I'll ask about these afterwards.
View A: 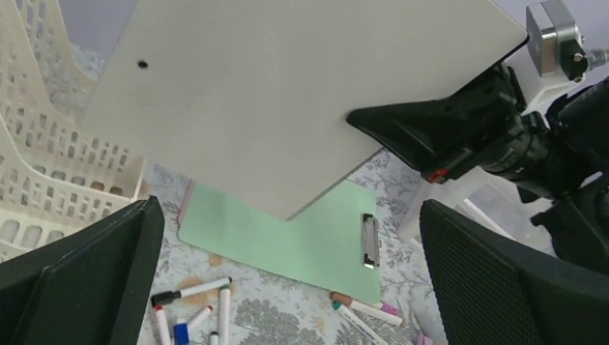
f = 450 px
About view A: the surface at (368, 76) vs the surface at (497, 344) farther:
the surface at (368, 76)
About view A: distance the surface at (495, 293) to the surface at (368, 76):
26.4 cm
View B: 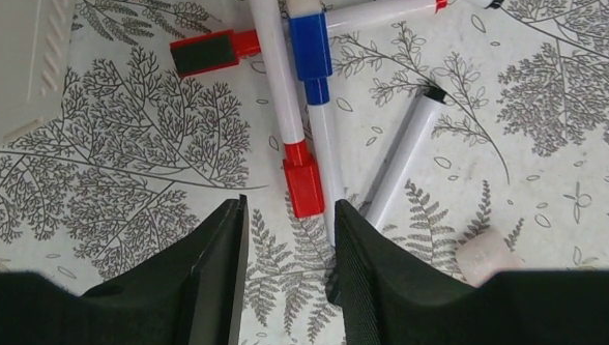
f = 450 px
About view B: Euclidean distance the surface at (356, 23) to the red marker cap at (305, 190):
6.8 cm
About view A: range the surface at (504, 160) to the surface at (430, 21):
13.5 cm
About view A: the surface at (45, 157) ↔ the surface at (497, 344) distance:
58.5 cm
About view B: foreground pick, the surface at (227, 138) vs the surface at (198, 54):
the surface at (198, 54)
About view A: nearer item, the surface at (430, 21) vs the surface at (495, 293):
the surface at (495, 293)
